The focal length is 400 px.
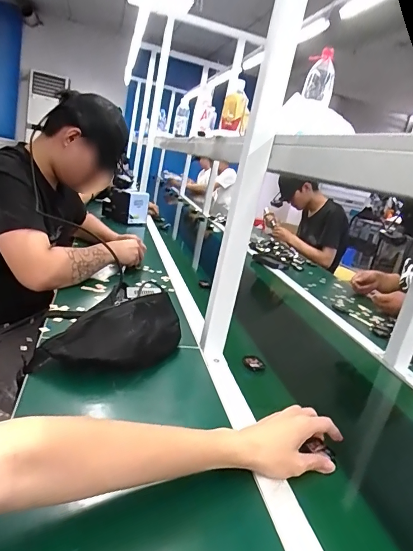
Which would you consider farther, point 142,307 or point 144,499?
point 142,307

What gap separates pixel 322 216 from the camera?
2.253 m

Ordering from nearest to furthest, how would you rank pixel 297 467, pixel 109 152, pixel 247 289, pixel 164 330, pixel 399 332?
1. pixel 297 467
2. pixel 164 330
3. pixel 399 332
4. pixel 109 152
5. pixel 247 289

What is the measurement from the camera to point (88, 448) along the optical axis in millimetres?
364

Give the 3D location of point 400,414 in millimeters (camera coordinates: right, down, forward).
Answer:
(611, 437, 1252)

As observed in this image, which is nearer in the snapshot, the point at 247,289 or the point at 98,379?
the point at 98,379

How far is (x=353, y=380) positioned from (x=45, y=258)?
3.753 feet

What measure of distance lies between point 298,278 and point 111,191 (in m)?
0.993

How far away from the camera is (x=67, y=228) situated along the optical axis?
122.7cm

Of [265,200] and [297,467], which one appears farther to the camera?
[265,200]

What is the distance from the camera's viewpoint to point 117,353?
639 mm

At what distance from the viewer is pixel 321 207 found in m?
2.308

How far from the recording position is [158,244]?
208.5 cm

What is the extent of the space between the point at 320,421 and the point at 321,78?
1009mm

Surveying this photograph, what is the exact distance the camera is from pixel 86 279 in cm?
102.0

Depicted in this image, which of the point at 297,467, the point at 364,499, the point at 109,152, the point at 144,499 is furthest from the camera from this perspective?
the point at 364,499

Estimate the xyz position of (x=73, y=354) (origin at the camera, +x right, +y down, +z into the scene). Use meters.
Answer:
(-0.205, 0.121, 0.611)

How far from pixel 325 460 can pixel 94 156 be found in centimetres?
92.5

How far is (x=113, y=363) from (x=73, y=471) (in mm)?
281

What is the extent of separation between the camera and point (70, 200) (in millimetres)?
1201

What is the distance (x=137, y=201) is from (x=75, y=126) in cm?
79.1

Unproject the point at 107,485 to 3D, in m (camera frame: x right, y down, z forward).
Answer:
(-0.096, 0.204, 0.386)

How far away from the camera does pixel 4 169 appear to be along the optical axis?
3.174ft
